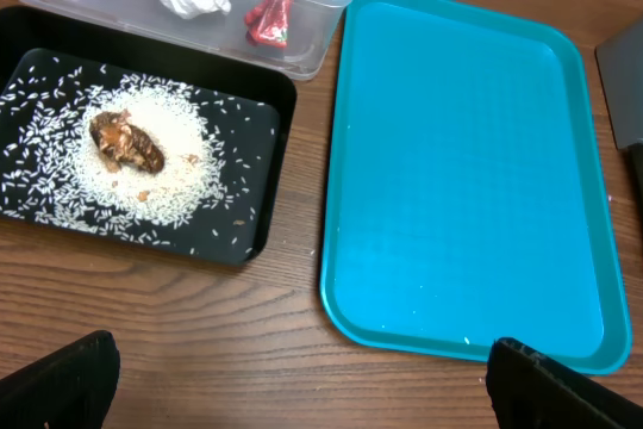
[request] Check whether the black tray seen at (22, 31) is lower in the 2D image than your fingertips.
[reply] no
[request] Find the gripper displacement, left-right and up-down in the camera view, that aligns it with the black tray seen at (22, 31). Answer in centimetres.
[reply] 25.3 centimetres left; 6.9 centimetres up
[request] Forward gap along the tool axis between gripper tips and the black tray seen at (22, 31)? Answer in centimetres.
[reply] approximately 30.9 centimetres
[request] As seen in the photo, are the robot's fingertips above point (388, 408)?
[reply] yes
